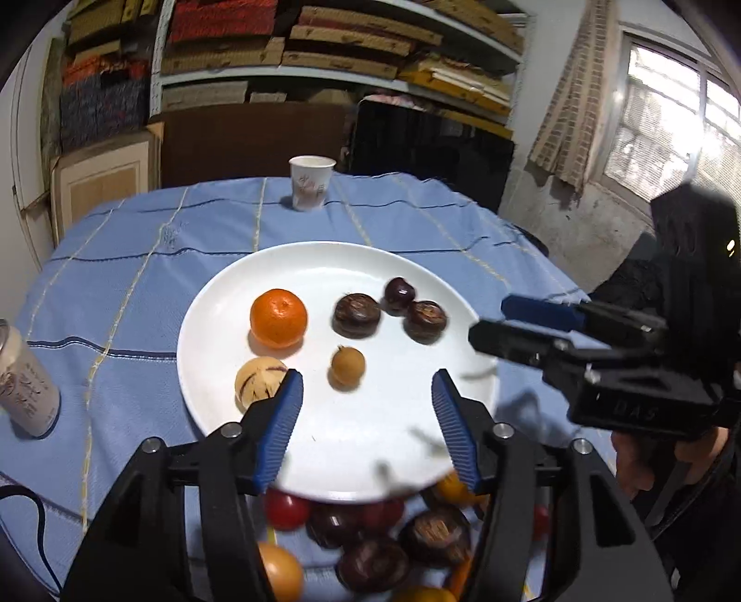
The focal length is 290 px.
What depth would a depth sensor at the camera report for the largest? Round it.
24cm

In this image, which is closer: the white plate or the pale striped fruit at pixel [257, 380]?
the pale striped fruit

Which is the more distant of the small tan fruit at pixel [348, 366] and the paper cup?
the paper cup

